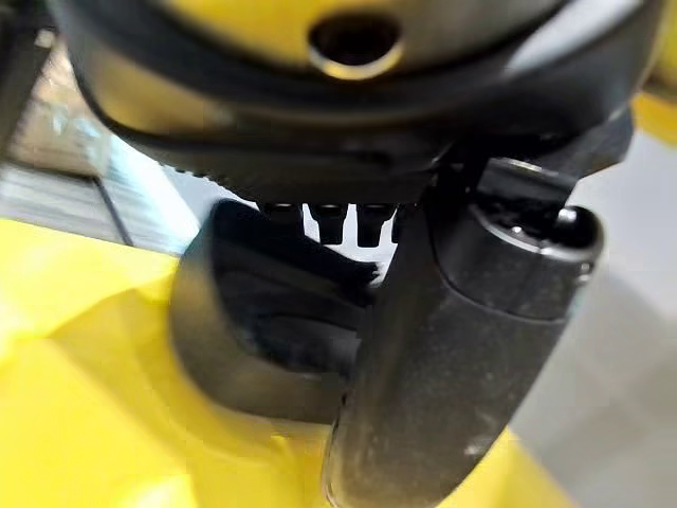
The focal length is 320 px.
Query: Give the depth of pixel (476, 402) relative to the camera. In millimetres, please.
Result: 63 millimetres
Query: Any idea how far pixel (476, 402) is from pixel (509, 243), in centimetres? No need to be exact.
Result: 3 centimetres
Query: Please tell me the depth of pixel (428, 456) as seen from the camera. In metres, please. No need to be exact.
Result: 0.07 metres
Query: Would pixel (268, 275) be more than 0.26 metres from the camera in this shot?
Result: no
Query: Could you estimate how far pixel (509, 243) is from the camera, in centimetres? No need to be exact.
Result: 5 centimetres
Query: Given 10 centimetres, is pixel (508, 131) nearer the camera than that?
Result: yes
